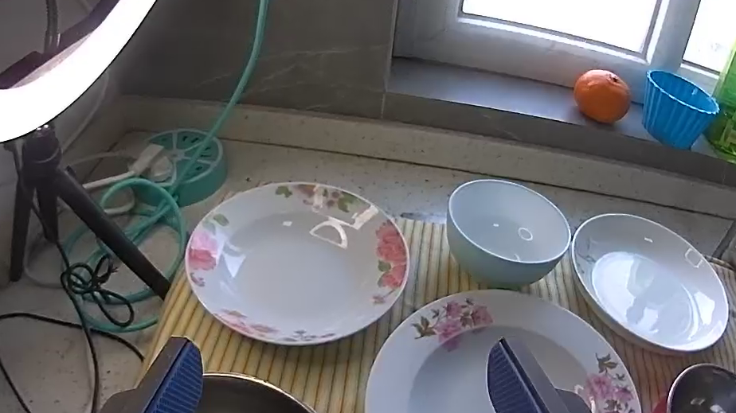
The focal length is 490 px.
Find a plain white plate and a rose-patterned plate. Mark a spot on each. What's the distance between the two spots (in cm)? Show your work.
Plain white plate: at (648, 283), depth ~ 42.2 cm
Rose-patterned plate: at (295, 262), depth ~ 42.0 cm
Difference across the image ~ 34.9 cm
Depth difference = 42.2 - 42.0 = 0.2 cm
Straight-line distance = sqrt(difference across the image**2 + depth difference**2) = sqrt(34.9**2 + 0.2**2) = 34.9 cm
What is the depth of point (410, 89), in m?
0.57
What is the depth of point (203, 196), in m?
0.53
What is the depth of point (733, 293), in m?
0.41
